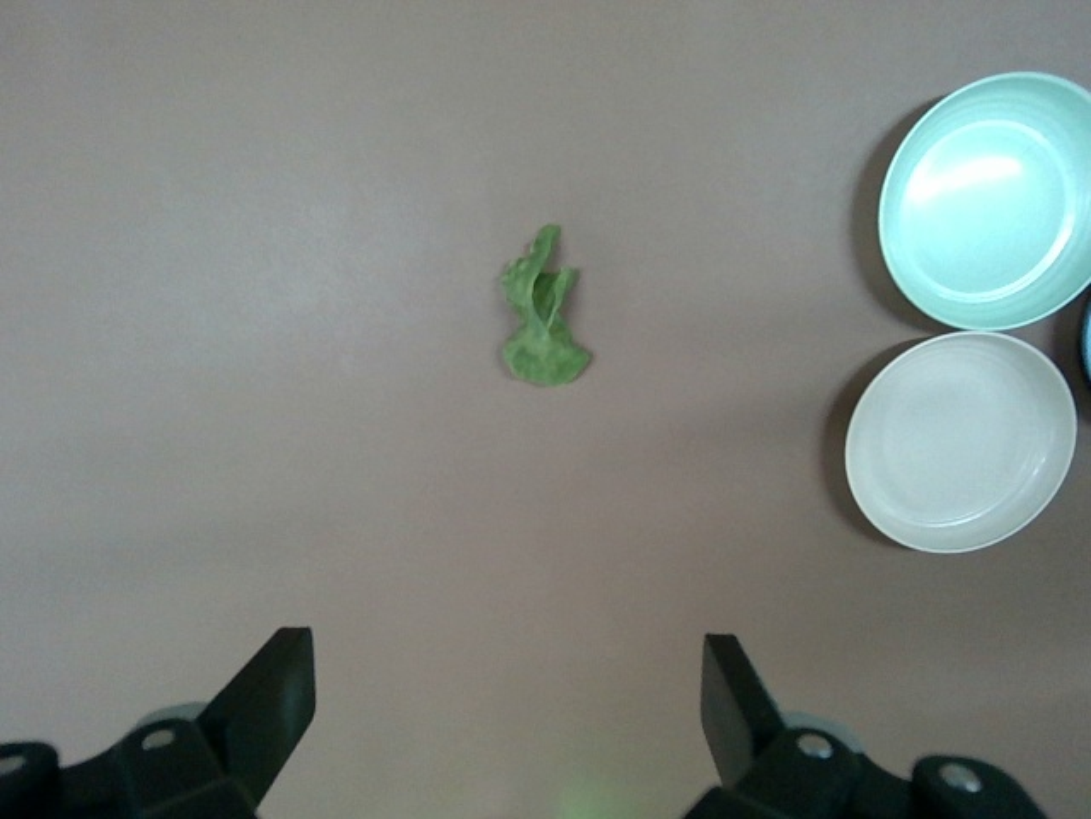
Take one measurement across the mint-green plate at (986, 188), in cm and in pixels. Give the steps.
Real size: about 19.4 cm
Opposite edges: (984, 79), (984, 328)
Size in pixels = 328 - 79 = 249 px
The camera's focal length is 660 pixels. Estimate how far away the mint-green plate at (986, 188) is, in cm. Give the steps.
Depth = focal length * real size / size in pixels = 660 * 19.4 / 249 = 51.4 cm
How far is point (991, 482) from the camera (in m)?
0.589
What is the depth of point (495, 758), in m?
0.659
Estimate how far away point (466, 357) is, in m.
0.579
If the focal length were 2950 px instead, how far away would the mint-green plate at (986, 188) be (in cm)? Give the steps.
Depth = focal length * real size / size in pixels = 2950 * 19.4 / 249 = 229.8 cm
